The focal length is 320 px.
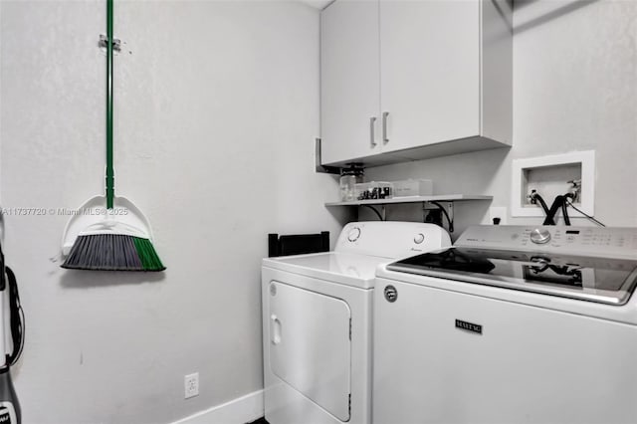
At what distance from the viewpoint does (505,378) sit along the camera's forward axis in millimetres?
847

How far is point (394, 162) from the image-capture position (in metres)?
2.03

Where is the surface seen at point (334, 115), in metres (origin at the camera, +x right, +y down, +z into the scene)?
(0.10, -0.60, 1.99)

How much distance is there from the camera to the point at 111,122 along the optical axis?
141cm

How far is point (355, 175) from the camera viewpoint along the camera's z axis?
220 centimetres

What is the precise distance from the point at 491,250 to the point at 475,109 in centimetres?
61

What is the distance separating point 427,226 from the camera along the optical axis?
163cm

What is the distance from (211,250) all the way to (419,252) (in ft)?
3.53

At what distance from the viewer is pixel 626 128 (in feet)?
4.05

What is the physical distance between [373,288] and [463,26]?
1.15 meters

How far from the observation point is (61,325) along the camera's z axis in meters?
1.32

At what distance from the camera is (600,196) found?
4.24 ft

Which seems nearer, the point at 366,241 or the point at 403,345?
the point at 403,345

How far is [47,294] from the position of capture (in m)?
1.30

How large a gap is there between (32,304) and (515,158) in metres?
2.18

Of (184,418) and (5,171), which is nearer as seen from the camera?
(5,171)

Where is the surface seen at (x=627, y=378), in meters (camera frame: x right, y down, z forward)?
(0.66, 0.35, 0.68)

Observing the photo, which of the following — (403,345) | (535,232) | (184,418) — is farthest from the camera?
(184,418)

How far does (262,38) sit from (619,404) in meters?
2.09

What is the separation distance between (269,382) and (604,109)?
200 centimetres

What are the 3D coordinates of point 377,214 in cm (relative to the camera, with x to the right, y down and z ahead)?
(40, 2, 216)

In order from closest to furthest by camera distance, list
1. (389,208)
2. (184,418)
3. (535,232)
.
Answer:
(535,232), (184,418), (389,208)

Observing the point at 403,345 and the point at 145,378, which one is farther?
the point at 145,378
